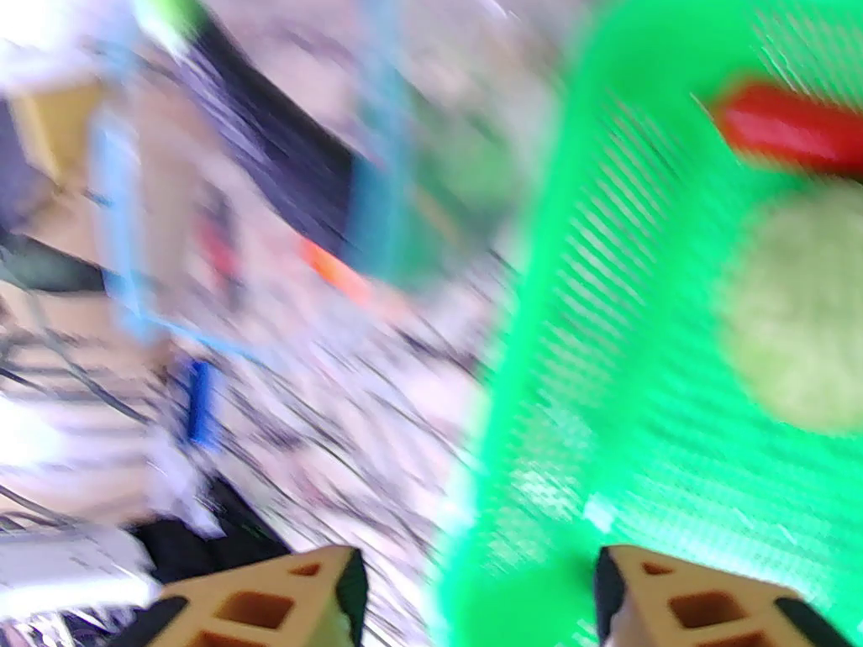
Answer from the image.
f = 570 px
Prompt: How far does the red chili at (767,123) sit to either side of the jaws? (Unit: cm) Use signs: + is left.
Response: -12.4

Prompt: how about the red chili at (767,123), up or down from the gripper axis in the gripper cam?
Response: up

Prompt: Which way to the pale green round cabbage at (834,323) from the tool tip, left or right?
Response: right

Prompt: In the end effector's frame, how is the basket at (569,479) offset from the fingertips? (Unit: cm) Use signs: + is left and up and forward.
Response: [-4.2, -14.9, 13.2]

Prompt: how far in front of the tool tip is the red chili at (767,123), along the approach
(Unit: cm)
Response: 16.7

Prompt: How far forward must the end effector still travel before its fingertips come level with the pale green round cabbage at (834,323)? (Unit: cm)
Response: 7.8

